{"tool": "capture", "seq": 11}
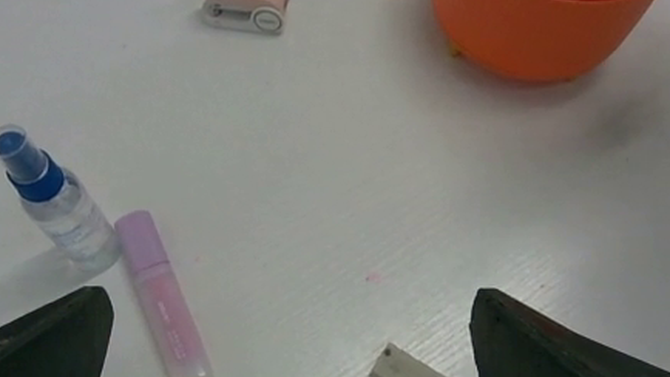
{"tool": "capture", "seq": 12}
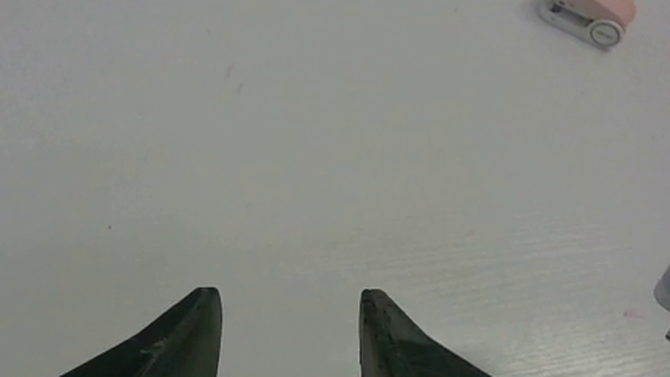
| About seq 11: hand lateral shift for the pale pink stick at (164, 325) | left by 8 centimeters |
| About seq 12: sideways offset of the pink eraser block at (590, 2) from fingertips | right by 21 centimeters |
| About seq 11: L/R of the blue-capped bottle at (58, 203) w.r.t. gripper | left |
